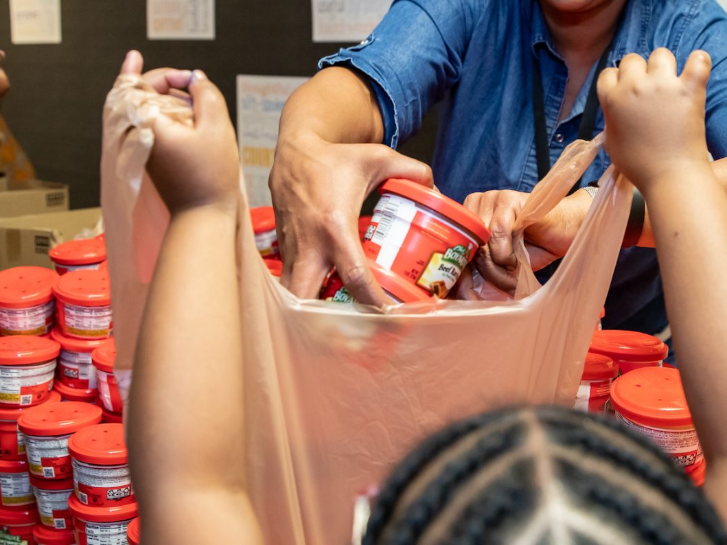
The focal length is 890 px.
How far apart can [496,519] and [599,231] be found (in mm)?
455

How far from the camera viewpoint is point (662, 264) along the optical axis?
0.63 meters

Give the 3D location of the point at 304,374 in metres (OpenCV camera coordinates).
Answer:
(-0.05, 0.09, 0.82)

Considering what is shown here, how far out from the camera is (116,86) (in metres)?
0.69

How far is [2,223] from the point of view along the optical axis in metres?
2.21

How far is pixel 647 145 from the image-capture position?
0.65m

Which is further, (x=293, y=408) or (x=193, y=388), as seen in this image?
(x=293, y=408)

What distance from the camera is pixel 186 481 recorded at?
616mm

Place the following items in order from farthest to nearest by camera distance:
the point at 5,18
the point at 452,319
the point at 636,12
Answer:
the point at 5,18 > the point at 636,12 > the point at 452,319

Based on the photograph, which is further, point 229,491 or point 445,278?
point 445,278

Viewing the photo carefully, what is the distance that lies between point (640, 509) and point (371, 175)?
525 mm

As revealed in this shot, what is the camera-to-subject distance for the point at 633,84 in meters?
0.65

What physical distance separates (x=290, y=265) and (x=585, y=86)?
60cm

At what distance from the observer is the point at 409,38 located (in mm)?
1200

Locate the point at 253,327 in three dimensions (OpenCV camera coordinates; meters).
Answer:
(-0.09, 0.05, 0.76)

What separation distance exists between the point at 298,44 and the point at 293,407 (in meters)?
2.22

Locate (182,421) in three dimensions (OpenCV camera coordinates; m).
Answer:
(-0.12, 0.10, 0.62)

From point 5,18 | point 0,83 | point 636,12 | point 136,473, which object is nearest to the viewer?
point 136,473

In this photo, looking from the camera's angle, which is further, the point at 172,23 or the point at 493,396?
the point at 172,23

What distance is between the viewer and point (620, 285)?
4.33 ft

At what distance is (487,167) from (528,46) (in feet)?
0.62

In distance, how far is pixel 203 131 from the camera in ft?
2.13

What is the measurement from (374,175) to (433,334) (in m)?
0.18
